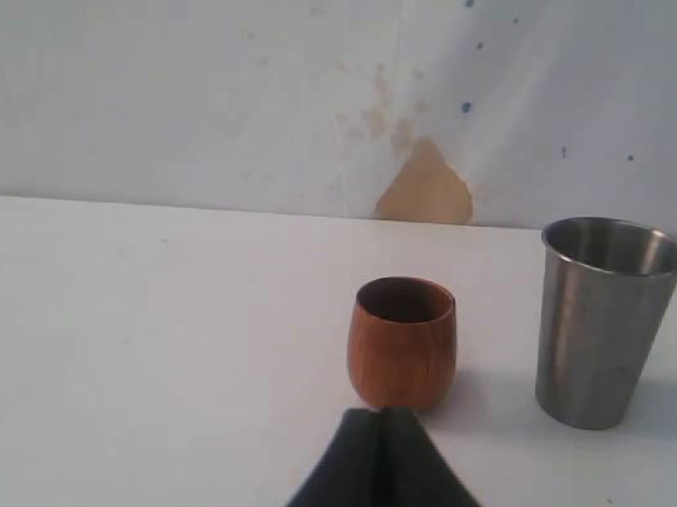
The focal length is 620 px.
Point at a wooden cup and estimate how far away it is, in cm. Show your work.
Location: (402, 341)
Opposite edges: (348, 344), (455, 344)
Apparent size = 455 − 348 = 107 px
Physical size ≈ 6.9 cm
Depth = focal length × physical size ÷ apparent size = 620 × 6.9 ÷ 107 = 40.0 cm
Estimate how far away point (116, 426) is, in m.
0.393
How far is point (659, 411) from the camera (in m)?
0.426
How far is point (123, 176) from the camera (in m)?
0.719
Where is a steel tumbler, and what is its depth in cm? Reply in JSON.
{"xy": [607, 323], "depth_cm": 35.4}
